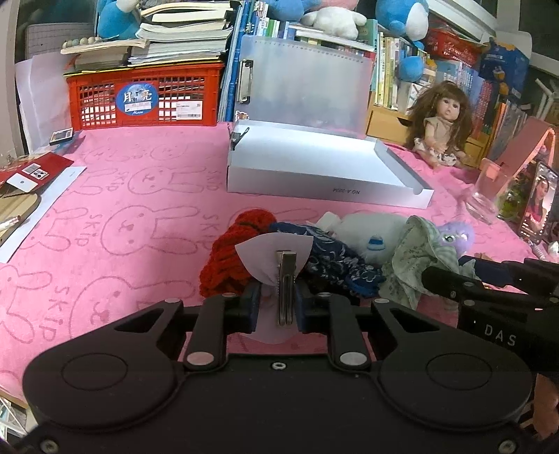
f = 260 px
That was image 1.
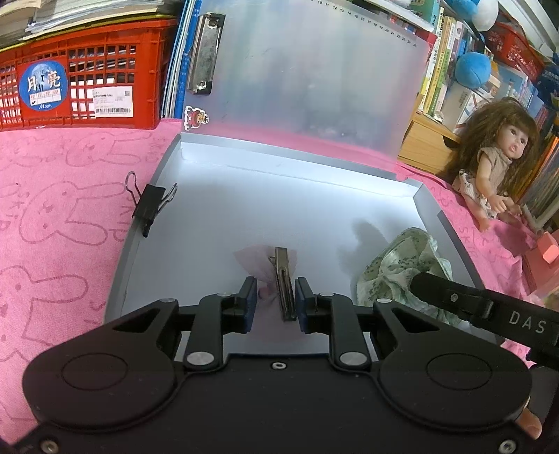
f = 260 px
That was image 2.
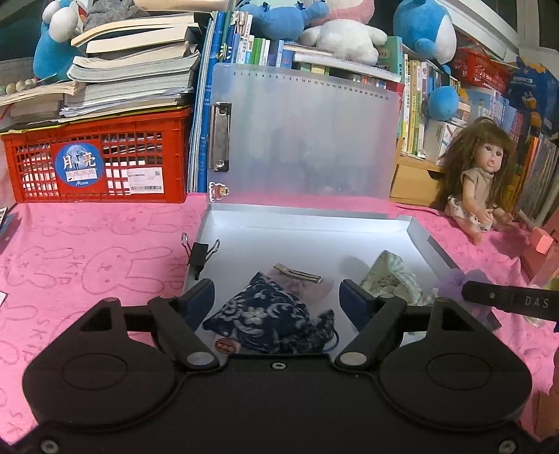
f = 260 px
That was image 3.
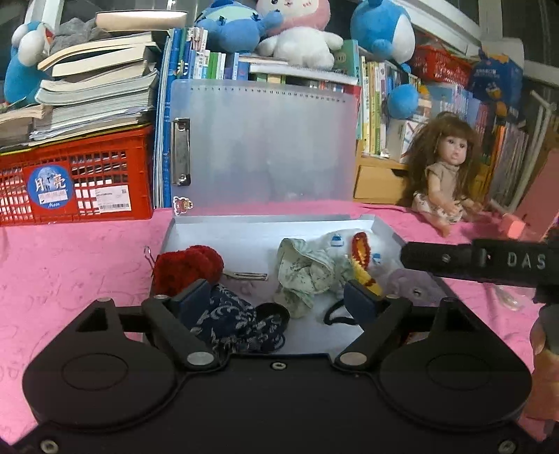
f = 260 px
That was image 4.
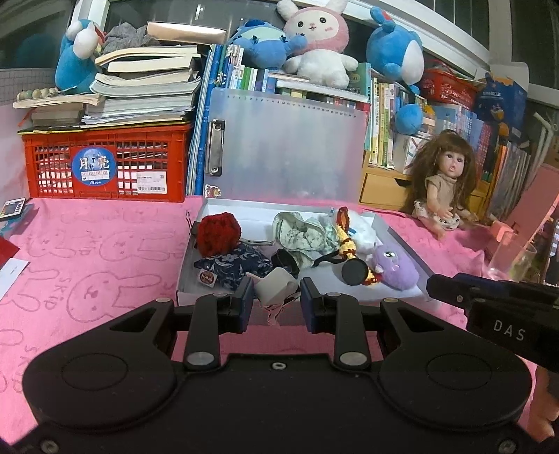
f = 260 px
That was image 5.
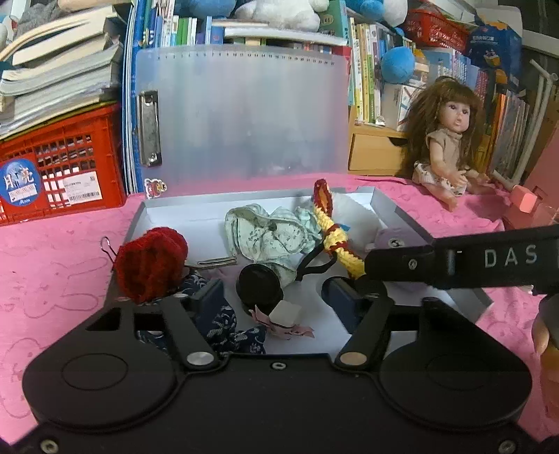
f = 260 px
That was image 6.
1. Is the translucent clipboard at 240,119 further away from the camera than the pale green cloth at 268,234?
Yep
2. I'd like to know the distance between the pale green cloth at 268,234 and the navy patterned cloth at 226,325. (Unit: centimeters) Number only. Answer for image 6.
9.2
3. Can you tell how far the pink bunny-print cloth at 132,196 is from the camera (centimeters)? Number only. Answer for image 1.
28.0
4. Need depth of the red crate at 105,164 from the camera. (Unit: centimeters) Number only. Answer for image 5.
40.5
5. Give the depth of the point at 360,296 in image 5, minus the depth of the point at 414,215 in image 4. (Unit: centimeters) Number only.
-19.8
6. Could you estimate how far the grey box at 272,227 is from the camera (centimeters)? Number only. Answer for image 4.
35.2
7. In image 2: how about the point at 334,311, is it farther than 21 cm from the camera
Nope
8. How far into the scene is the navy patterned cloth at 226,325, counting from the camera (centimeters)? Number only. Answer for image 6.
14.9
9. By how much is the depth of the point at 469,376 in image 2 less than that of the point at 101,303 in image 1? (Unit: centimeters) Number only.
11.8
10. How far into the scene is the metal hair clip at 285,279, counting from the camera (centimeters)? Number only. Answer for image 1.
14.0
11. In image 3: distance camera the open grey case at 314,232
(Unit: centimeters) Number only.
34.0
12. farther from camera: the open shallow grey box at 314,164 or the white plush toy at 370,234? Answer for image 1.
open shallow grey box
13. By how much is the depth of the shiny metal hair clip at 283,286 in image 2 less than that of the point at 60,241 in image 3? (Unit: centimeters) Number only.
8.4
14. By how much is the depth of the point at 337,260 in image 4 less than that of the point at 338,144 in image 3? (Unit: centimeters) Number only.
15.5
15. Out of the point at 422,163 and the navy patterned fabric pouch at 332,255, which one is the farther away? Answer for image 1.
point at 422,163
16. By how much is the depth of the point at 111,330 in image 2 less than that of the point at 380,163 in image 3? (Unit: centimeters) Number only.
37.0
